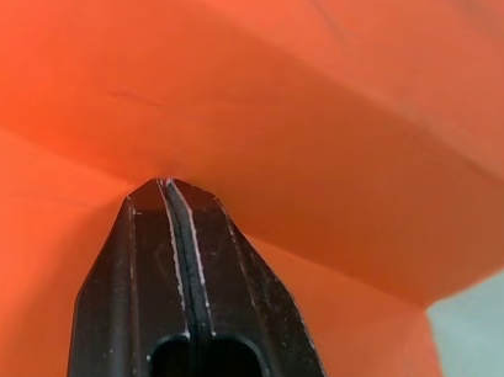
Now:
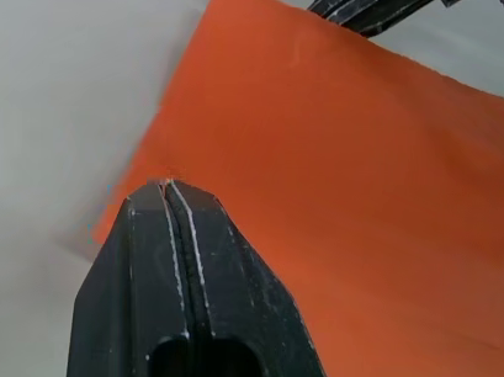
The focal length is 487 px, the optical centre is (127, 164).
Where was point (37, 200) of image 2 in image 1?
out of view
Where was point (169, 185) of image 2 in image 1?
on the gripper
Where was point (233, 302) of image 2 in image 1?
on the gripper
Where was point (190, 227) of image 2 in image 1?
on the gripper
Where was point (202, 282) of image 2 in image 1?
on the gripper
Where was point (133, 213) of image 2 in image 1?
on the gripper
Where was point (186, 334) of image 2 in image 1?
on the gripper
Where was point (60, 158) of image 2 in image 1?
out of view
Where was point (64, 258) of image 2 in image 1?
out of view
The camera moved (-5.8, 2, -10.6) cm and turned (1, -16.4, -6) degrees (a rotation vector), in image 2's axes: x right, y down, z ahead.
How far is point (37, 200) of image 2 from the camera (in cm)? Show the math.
In image 1: out of view, so can't triangulate
Depth ≈ 15.3 cm
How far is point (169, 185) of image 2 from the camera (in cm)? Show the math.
In image 1: it moves with the camera, so can't triangulate
Depth ≈ 8.8 cm
